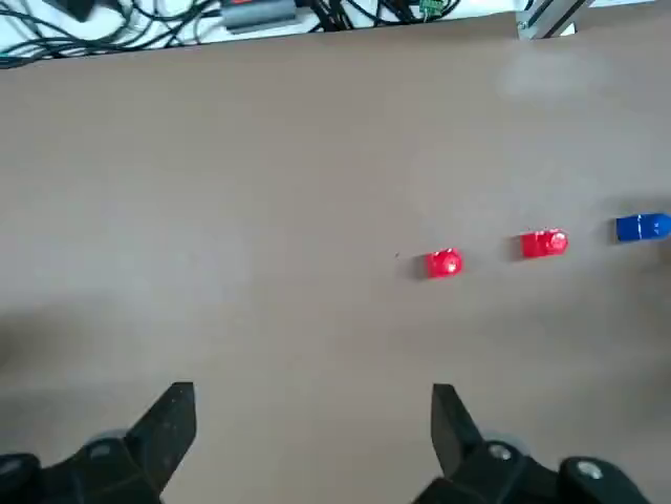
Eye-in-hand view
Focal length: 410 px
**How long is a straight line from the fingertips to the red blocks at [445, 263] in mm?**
349 mm

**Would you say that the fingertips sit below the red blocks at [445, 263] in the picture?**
yes

